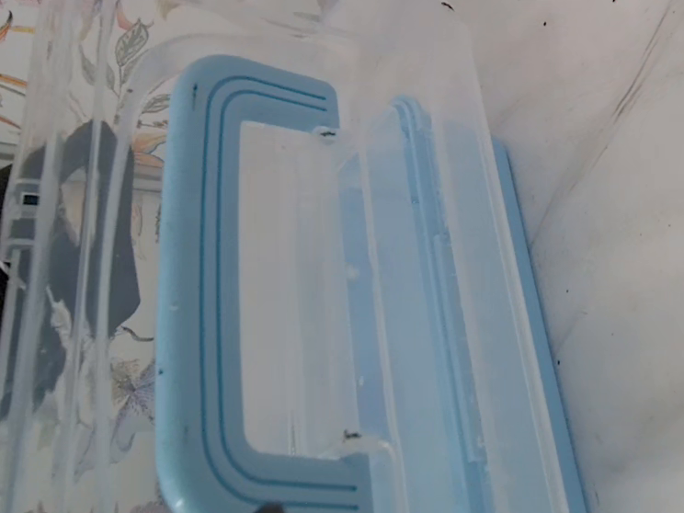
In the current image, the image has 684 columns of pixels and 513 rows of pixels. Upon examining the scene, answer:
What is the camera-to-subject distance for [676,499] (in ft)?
0.780

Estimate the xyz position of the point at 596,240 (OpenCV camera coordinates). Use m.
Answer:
(0.124, -0.007, 0.286)

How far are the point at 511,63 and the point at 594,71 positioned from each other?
0.072m

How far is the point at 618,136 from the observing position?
27.6cm

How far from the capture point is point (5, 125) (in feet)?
2.956

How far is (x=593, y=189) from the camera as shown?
0.290 metres

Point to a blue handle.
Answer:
(204, 296)

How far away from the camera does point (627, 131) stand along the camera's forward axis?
27.1cm

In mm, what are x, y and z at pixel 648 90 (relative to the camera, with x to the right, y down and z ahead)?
(142, -73, 261)

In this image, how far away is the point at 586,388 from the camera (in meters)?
0.287

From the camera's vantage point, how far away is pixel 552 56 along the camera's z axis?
1.059 ft

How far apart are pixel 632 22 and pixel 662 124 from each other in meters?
0.056

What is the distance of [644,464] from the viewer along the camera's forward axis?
0.253 metres
